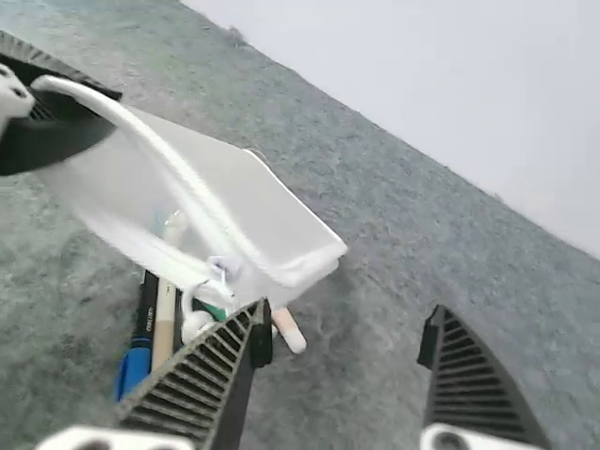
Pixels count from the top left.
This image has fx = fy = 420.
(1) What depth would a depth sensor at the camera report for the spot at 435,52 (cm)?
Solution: 44.4
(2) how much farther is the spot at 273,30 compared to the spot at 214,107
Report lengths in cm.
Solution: 10.6
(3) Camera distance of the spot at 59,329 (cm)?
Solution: 24.8
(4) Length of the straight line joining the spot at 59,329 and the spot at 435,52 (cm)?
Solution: 41.8
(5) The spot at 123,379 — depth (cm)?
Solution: 24.3
